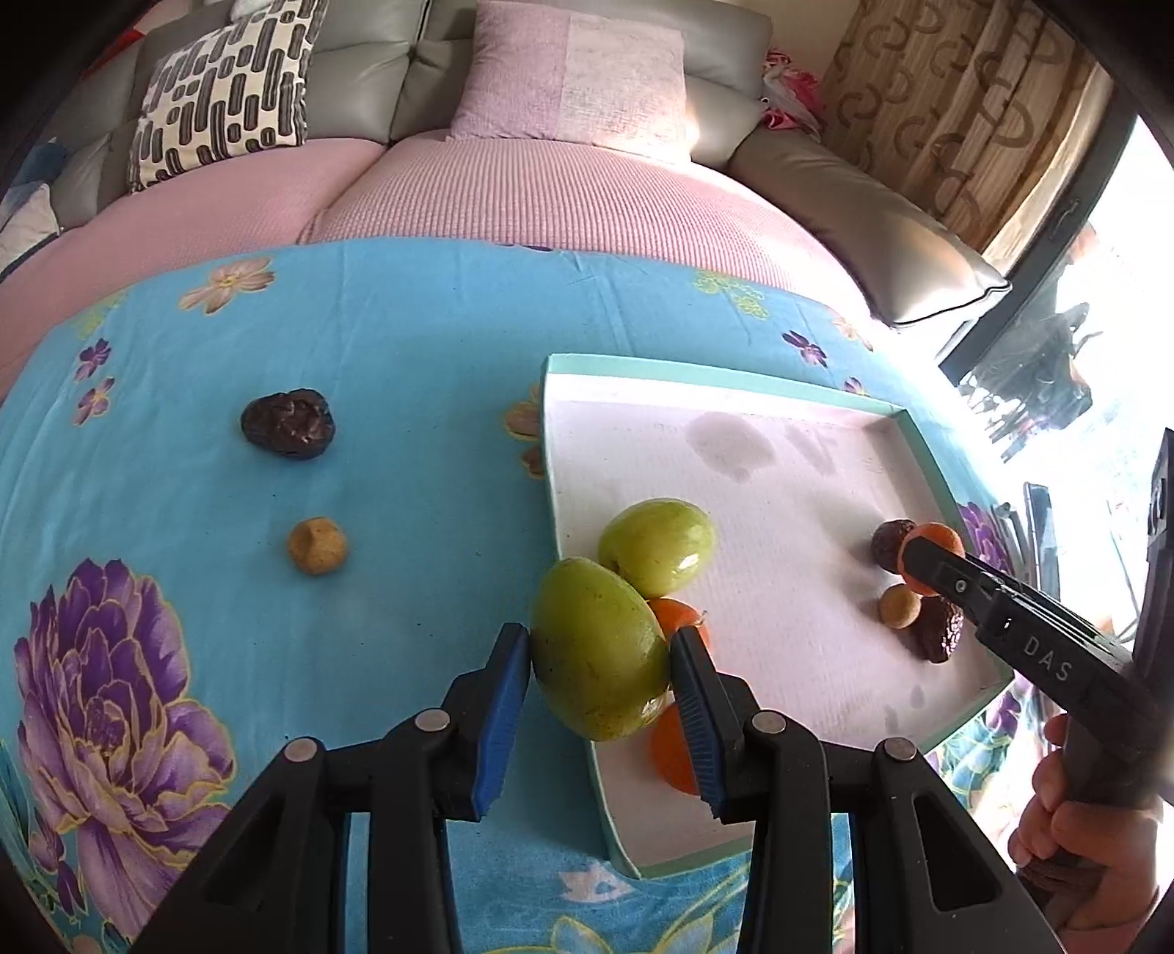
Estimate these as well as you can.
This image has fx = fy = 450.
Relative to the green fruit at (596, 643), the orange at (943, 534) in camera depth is farther.
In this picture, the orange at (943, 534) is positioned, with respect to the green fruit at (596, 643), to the right.
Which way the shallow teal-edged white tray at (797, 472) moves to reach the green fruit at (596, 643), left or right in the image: left.
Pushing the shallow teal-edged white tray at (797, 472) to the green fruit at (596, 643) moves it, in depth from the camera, closer
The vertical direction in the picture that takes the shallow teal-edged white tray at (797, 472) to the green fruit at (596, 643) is down.
